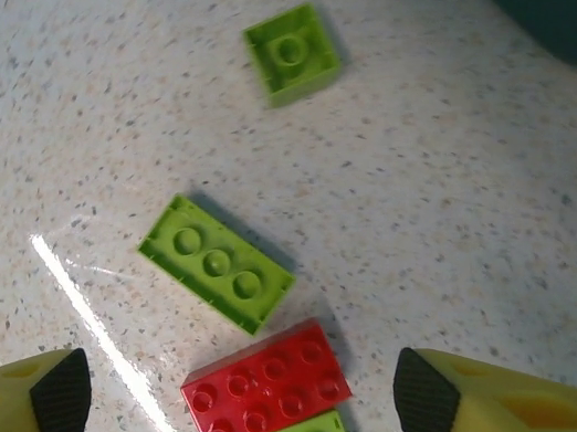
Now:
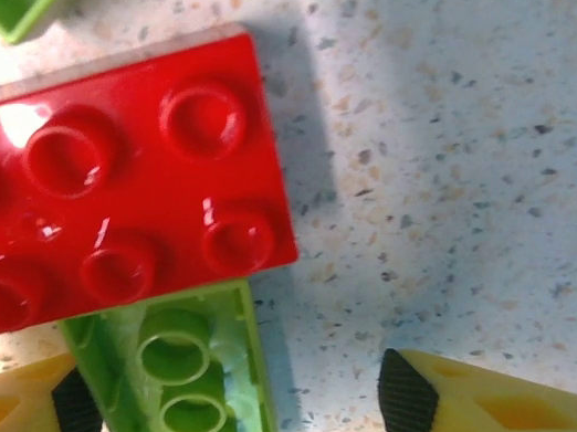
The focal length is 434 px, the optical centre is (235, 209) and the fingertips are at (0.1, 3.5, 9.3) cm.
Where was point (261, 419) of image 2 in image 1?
out of view
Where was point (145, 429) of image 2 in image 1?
out of view
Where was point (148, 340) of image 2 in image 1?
out of view
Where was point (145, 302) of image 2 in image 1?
[302, 421]
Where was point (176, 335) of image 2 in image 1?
out of view
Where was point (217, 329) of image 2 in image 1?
out of view
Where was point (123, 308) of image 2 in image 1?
[295, 426]
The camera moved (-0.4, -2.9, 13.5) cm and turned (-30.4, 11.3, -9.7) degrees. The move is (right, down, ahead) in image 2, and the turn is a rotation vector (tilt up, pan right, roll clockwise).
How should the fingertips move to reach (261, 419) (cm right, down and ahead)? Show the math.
Same point in image 1: out of view, so can't triangulate
Estimated depth ≈ 9.4 cm
Right of the camera = (x - centre x) × depth / focal length = (261 - 235) × 9.4 / 434 = 0.6 cm
Down from the camera = (y - centre y) × depth / focal length = (419 - 209) × 9.4 / 434 = 4.5 cm
From the fingertips = (right, down, depth) - fingertips = (0.6, 4.5, 9.4) - (0.1, 3.5, 9.3) = (0.5, 1.0, 0.1) cm
If I closed now, would that point be between the fingertips? maybe
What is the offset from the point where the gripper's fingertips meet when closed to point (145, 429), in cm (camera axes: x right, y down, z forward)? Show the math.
Same point in image 1: out of view, so can't triangulate
Estimated depth ≈ 9.0 cm
Right of the camera = (x - centre x) × depth / focal length = (145 - 235) × 9.0 / 434 = -1.9 cm
Down from the camera = (y - centre y) × depth / focal length = (429 - 209) × 9.0 / 434 = 4.6 cm
From the fingertips = (right, down, depth) - fingertips = (-1.9, 4.6, 9.0) - (0.1, 3.5, 9.3) = (-2.0, 1.1, -0.3) cm
If I closed now, would that point be between the fingertips? maybe
